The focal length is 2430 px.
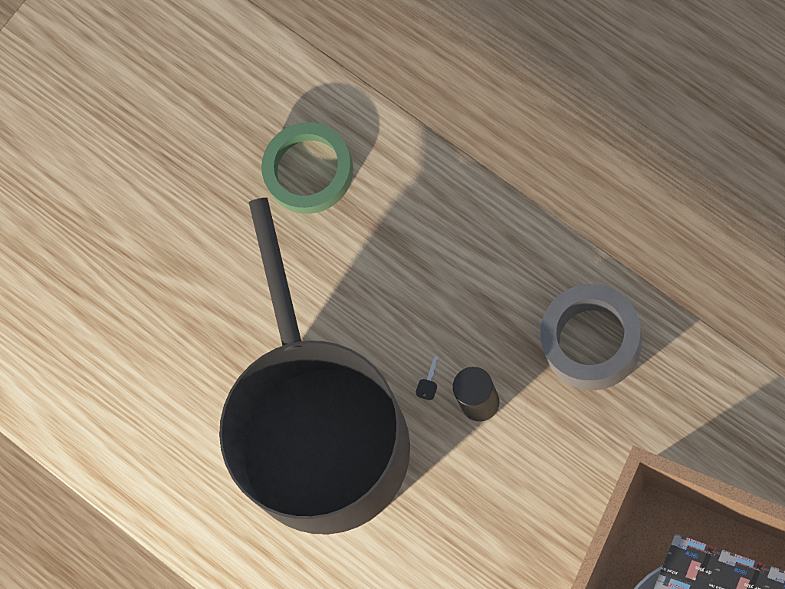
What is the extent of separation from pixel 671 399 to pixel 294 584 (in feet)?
1.547

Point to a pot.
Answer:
(311, 422)

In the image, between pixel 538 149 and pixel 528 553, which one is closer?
pixel 528 553

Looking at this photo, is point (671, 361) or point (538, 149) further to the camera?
point (538, 149)

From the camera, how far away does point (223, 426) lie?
267.4cm

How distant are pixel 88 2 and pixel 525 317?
0.672 m

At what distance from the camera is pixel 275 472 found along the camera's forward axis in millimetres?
2762

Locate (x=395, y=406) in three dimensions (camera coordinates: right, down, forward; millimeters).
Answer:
(3, 122, 2649)

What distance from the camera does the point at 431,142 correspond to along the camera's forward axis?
2.847 m

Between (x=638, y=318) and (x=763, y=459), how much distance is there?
0.209 m

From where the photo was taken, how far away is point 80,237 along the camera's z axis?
2.876 metres

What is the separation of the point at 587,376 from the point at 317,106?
0.474 m

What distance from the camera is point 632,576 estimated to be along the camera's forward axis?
267.6cm

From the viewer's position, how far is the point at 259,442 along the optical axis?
277.4 cm

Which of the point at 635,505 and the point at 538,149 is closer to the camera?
the point at 635,505

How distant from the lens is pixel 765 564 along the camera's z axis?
2.660 m

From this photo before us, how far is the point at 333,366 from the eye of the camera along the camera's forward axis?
2.773 m

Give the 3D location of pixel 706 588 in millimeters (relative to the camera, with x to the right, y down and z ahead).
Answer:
(333, 312, 2575)
